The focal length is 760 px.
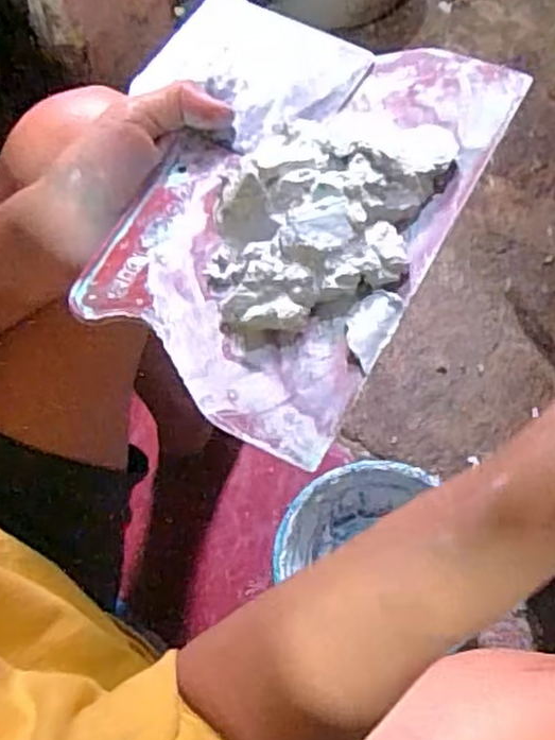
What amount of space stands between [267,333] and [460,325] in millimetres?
615

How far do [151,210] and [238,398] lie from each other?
111 millimetres

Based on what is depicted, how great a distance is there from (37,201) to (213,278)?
0.106m

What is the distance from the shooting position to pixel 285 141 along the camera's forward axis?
35.3 cm

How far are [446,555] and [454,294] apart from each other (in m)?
0.716

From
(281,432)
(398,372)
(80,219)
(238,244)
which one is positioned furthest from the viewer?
(398,372)

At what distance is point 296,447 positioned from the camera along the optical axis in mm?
305

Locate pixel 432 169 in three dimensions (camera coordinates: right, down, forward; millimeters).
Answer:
(68, -88, 339)

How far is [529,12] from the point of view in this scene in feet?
3.673

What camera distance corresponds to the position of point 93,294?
354 millimetres

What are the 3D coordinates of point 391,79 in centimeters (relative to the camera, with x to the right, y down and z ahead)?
(5.5, -14.1, 37.6)

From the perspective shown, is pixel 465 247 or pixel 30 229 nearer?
pixel 30 229

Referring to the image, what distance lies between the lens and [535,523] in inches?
7.90

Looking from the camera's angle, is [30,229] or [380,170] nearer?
[380,170]

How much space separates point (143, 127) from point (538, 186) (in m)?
0.751

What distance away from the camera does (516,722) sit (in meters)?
0.487

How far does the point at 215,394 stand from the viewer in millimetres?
322

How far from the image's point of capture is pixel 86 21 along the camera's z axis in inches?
31.52

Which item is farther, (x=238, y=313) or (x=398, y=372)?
(x=398, y=372)

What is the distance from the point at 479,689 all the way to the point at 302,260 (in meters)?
0.346

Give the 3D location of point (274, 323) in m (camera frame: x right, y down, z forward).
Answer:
(-0.001, -0.020, 0.328)

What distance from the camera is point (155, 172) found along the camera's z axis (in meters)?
0.377

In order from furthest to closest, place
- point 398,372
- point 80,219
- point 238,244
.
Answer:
point 398,372, point 80,219, point 238,244
